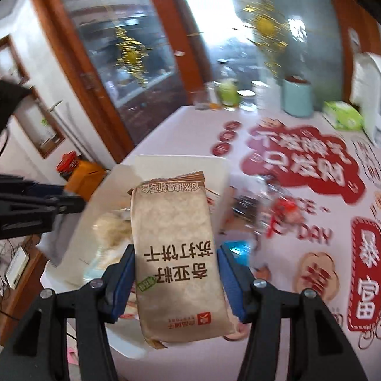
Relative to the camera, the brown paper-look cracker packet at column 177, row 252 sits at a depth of 11.0 cm.
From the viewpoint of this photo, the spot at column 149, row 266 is 10.3 cm away.
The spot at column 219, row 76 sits 56.3 cm from the camera.
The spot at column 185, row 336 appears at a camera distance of 8.6 cm.
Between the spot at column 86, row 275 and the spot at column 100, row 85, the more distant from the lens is the spot at column 100, row 85.
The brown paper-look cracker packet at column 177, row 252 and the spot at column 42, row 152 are 163.0 cm apart.
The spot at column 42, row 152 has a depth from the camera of 110.8 cm.
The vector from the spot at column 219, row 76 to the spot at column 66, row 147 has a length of 138.4 cm.
